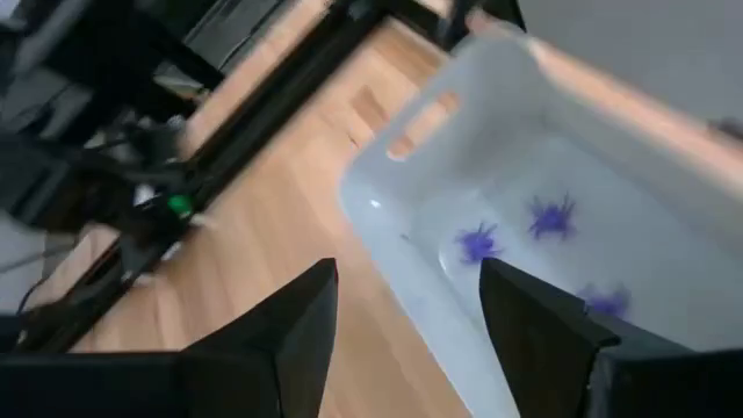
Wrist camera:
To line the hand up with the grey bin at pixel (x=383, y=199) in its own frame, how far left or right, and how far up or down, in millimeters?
left by 8 and down by 24
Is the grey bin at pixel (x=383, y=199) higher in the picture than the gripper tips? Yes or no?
Yes.
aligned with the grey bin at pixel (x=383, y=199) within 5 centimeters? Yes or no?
Yes.
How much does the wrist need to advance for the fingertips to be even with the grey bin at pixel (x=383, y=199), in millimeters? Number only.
134
